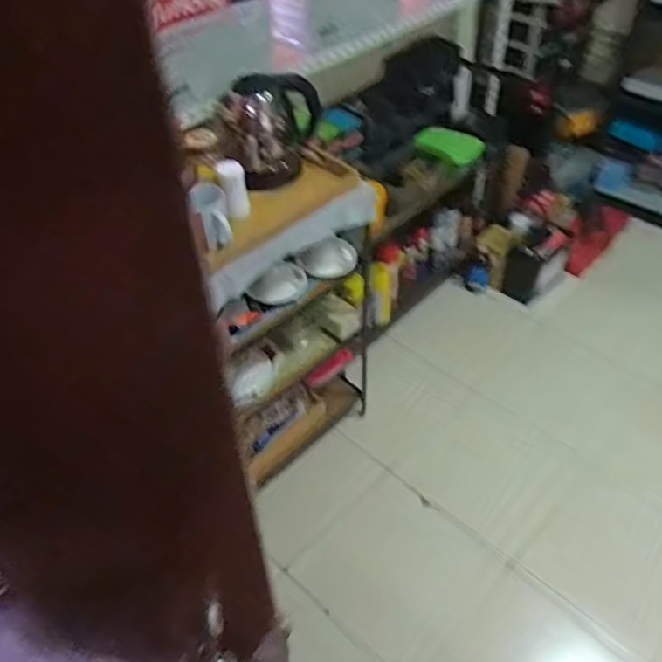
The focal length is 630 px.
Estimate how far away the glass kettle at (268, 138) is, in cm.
131.8
